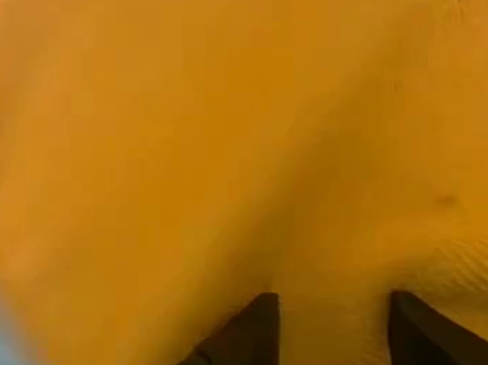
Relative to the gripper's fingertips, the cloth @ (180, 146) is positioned 4.1 cm left, 3.5 cm up and 2.2 cm forward.
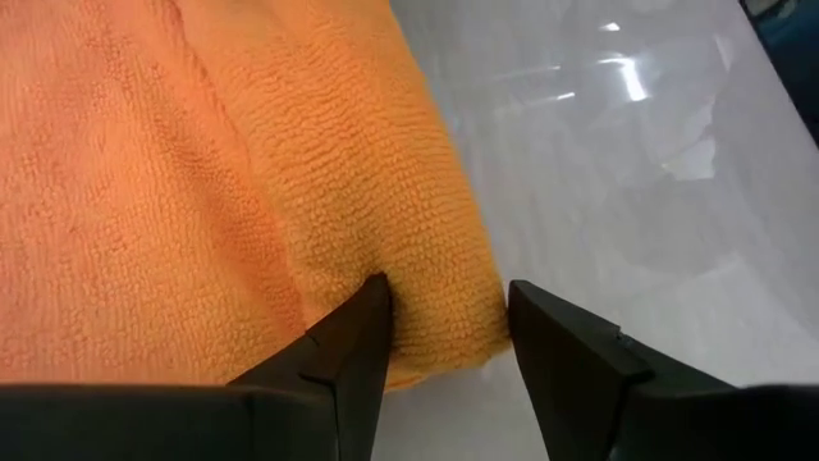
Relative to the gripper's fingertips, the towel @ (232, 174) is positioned 6.1 cm left, 3.1 cm up and 1.8 cm forward.
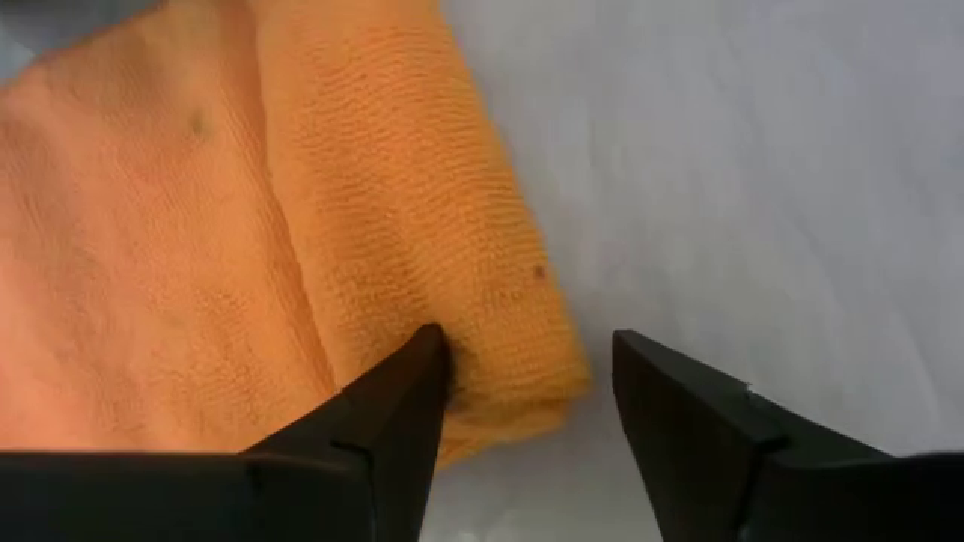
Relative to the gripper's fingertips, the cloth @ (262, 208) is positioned 6.8 cm left, 2.9 cm up and 2.8 cm forward.
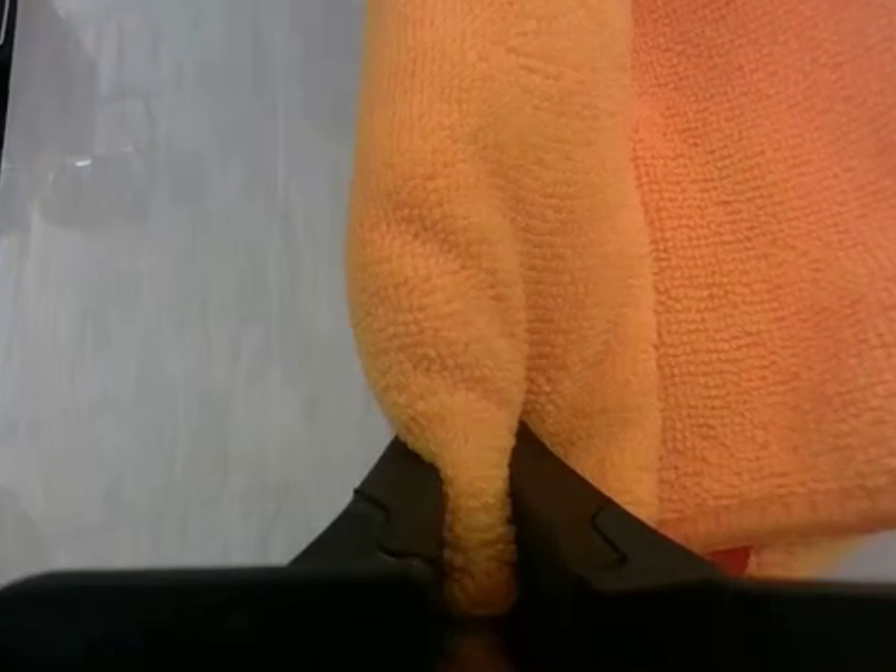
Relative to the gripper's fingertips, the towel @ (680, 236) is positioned 3.9 cm right, 3.4 cm up and 1.6 cm forward.
